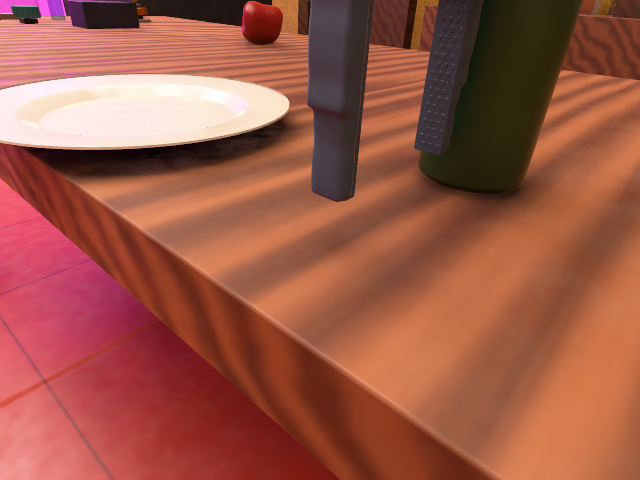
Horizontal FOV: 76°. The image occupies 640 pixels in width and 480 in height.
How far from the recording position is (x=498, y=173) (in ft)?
0.826

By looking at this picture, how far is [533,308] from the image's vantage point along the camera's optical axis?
16.7 cm

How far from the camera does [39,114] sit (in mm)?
343

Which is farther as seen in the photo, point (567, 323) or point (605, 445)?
point (567, 323)

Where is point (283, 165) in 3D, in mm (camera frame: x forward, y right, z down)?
(290, -26, -53)

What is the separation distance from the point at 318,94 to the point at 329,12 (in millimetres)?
27

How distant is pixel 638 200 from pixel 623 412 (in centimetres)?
20.0

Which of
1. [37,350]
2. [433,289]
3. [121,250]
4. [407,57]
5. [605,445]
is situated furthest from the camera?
[37,350]

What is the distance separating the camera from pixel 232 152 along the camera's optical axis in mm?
308

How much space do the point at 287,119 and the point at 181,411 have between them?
0.834 m

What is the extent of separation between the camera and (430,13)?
1.441 m

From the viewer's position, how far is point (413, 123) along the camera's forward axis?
406 mm

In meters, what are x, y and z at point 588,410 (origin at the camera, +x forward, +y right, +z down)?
(0.126, 0.083, 0.052)

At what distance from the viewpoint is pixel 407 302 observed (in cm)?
16.6

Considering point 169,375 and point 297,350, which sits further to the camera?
point 169,375

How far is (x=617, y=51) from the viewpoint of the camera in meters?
1.147

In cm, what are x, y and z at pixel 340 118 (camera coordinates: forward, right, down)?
(15.3, 0.8, -4.5)

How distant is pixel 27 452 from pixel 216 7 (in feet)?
5.683

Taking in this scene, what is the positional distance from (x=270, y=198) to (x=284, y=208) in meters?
0.015

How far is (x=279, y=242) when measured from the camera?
20.1 cm

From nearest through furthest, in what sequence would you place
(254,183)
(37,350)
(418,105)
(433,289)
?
(433,289), (254,183), (418,105), (37,350)

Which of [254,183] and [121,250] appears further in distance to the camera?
[254,183]

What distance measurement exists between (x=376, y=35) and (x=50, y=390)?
5.323ft
